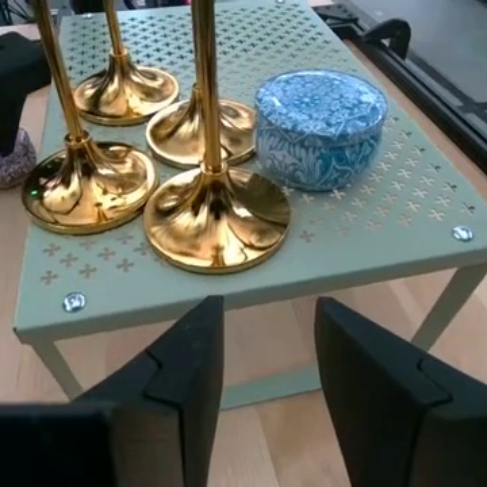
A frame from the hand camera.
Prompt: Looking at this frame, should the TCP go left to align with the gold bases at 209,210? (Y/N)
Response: Y

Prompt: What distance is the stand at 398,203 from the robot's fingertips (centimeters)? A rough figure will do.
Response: 13

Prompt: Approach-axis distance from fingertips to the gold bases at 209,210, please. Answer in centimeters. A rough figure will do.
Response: 9

